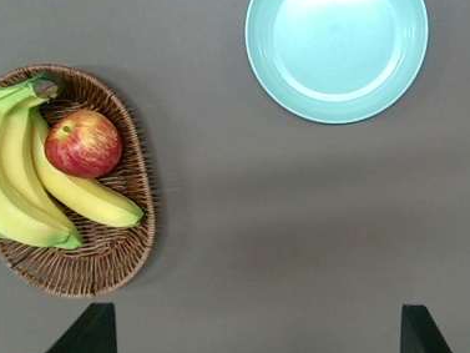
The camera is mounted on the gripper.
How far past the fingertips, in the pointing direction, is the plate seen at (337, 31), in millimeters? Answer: ~393 mm.
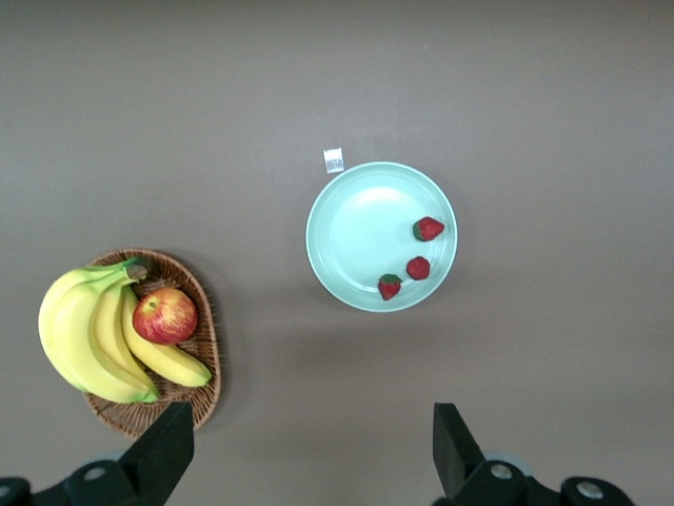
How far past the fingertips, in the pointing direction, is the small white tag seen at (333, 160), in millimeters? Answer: ~402 mm.
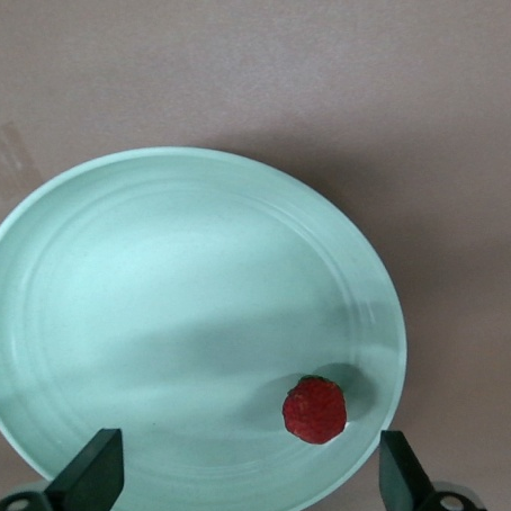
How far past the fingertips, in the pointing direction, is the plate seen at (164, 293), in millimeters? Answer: ~52 mm.
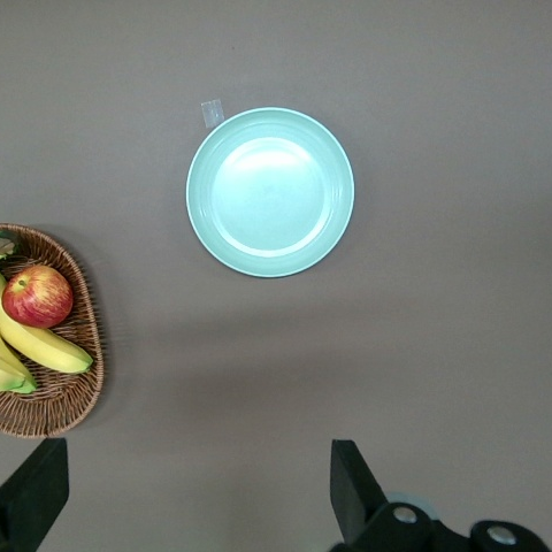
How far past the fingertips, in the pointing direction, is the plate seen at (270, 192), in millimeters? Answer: ~395 mm.
